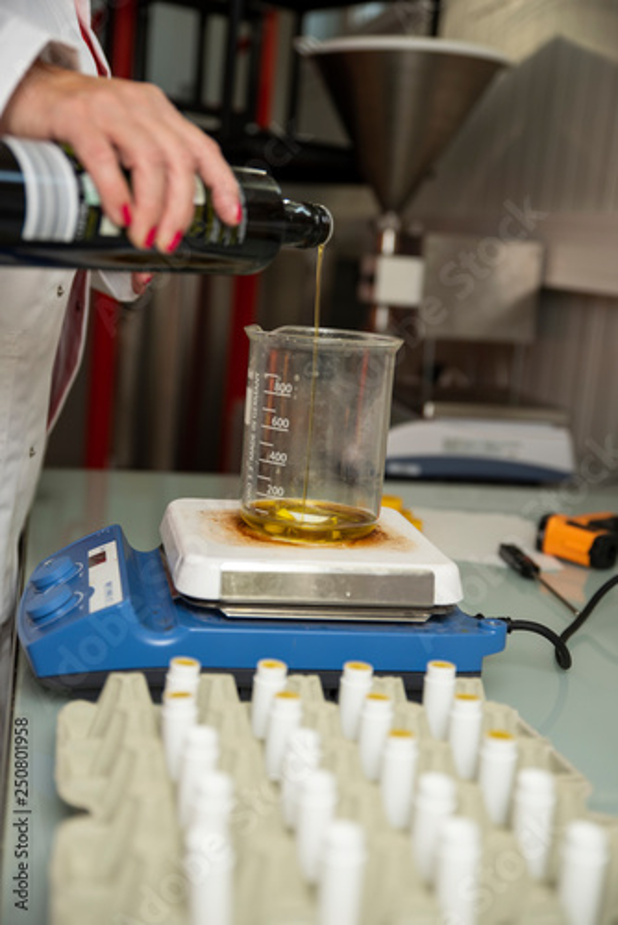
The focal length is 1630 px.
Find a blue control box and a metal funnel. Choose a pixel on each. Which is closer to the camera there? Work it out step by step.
Blue control box: at (161, 626), depth ≈ 103.5 cm
Metal funnel: at (402, 102), depth ≈ 238.2 cm
Depths: 103.5 < 238.2
Closer to the camera: blue control box
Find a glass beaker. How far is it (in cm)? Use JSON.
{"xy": [315, 431], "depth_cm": 119.8}
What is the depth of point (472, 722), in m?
0.92
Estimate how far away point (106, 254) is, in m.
0.98
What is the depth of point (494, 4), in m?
2.93
